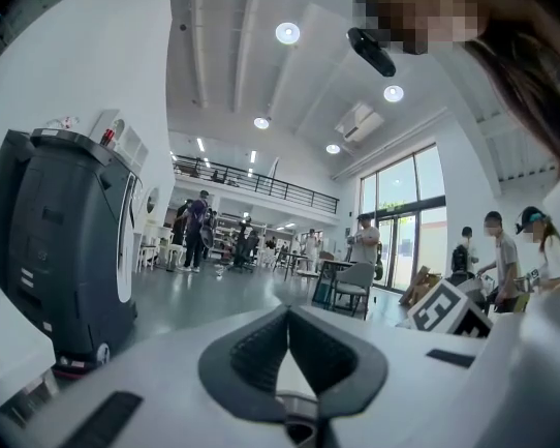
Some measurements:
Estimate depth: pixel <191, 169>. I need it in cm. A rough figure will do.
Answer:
That's 560 centimeters.
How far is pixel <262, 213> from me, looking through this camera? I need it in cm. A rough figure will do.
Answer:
It's about 667 centimeters away.
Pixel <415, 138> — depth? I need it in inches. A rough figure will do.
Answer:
Depth: 130 inches.
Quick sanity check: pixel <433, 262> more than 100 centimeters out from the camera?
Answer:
yes
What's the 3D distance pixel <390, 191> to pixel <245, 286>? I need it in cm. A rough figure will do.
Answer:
Straight line: 518 centimeters.
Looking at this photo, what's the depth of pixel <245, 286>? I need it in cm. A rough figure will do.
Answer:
271 centimeters from the camera.
